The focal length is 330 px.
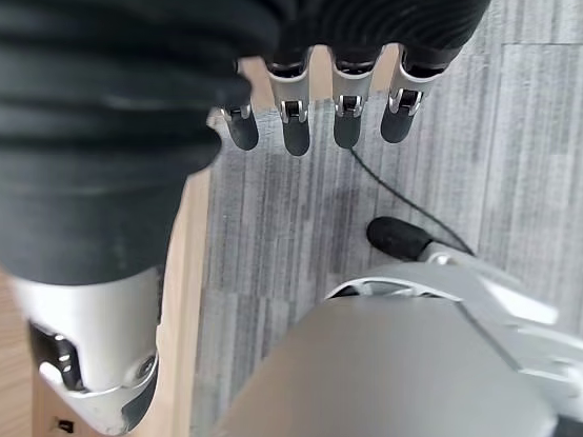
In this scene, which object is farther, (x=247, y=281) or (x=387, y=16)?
(x=247, y=281)

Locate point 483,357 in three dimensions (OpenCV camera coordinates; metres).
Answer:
(0.068, 0.050, 0.121)

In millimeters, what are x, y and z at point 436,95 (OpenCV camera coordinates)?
(246, -211, 580)

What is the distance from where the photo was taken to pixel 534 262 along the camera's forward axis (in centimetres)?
55.3

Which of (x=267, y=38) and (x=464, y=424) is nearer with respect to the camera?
(x=267, y=38)

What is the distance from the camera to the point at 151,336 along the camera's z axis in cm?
8.5

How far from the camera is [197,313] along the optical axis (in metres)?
0.677

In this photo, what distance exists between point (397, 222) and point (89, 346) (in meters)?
0.560

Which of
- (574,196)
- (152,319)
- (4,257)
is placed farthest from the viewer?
(574,196)

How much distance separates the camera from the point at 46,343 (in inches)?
2.78

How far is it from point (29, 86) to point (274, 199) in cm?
60.7

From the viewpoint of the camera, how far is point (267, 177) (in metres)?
0.656

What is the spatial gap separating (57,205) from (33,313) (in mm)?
28

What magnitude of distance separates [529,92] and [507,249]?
25.5 centimetres

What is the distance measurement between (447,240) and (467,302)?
0.438m

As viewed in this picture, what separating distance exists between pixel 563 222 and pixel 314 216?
0.401 meters

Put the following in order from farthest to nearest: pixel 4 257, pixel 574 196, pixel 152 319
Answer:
1. pixel 574 196
2. pixel 152 319
3. pixel 4 257

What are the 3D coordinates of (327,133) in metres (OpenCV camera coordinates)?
(0.066, -0.160, 0.626)

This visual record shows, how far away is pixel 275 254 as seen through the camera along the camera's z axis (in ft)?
2.150

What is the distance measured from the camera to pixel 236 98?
0.239ft

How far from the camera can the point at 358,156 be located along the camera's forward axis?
61.3 centimetres

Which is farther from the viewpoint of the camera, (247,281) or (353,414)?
(247,281)

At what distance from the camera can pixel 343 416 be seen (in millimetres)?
96
